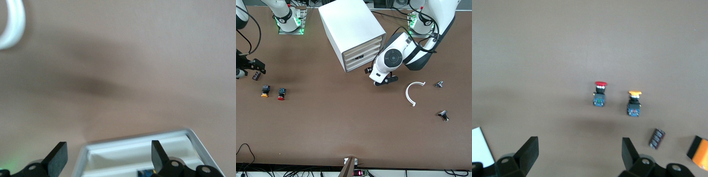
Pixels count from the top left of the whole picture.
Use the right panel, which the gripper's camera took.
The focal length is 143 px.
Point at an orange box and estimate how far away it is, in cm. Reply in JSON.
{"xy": [700, 152], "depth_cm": 43.3}
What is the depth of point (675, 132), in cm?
47.2
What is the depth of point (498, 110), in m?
0.513
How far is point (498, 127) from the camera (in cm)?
51.9
